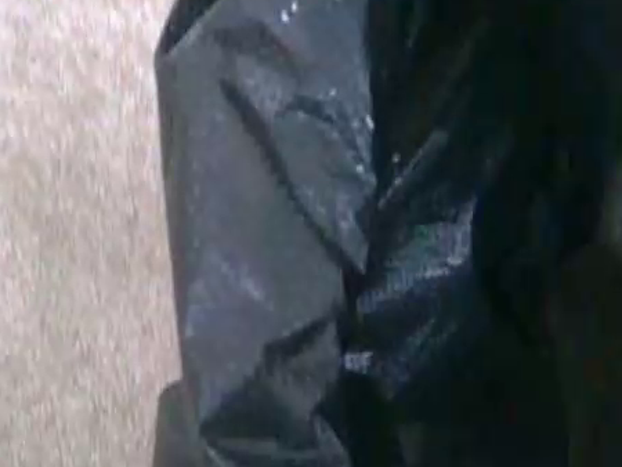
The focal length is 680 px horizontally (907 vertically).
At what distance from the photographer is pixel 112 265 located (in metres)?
0.38

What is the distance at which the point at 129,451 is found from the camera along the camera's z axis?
1.140 ft

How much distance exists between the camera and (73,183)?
38.4 centimetres

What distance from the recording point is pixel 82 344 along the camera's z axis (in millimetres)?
356

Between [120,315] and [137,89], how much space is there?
0.11 m

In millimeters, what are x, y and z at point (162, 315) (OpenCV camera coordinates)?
(-86, 35, 380)

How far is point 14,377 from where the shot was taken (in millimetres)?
335

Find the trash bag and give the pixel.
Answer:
[290, 218]

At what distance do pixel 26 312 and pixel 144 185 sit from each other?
92mm

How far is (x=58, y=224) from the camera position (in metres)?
0.37

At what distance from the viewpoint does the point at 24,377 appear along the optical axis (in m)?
0.34

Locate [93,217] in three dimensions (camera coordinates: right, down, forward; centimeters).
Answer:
(-12.7, -0.7, 38.2)

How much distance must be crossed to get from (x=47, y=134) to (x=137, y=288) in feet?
0.29

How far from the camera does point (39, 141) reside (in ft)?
1.26
